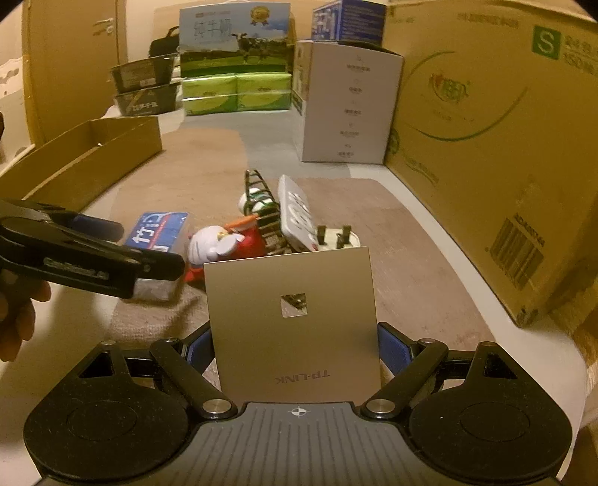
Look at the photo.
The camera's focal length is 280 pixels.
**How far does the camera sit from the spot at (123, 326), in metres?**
Estimated at 0.182 m.

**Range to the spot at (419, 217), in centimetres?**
About 31.1 cm.

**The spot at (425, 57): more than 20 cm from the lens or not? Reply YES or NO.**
YES

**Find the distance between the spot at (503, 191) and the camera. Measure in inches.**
It's about 7.8 in away.

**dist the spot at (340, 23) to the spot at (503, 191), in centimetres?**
About 39.1 cm.

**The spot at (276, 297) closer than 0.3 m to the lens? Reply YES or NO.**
YES

